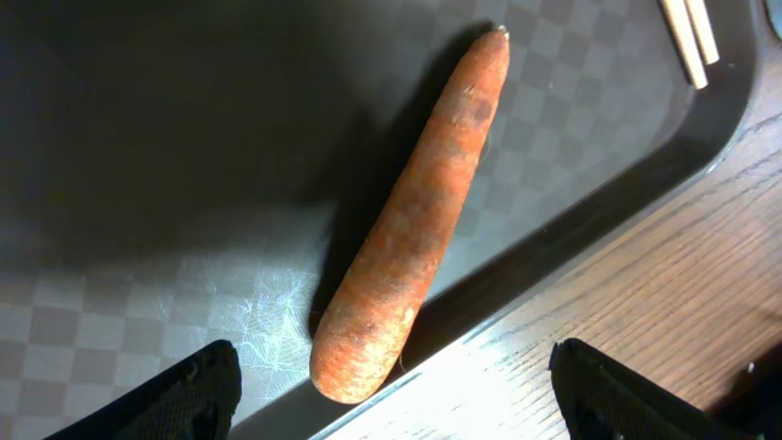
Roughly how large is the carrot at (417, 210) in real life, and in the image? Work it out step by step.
Physical size ≈ 13.2 cm
Edge pixels: (332, 397), (502, 28)
Size in the image = √((502 − 332)² + (397 − 28)²) = 406 px
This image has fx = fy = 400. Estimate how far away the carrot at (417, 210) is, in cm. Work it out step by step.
Depth = focal length × physical size ÷ size in the image = 400 × 13.2 ÷ 406 = 13.0 cm
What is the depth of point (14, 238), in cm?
11.6
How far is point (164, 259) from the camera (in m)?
0.127
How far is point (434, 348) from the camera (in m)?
0.145
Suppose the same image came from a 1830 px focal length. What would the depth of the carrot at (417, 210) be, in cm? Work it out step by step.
Depth = focal length × physical size ÷ size in the image = 1830 × 13.2 ÷ 406 = 59.5 cm
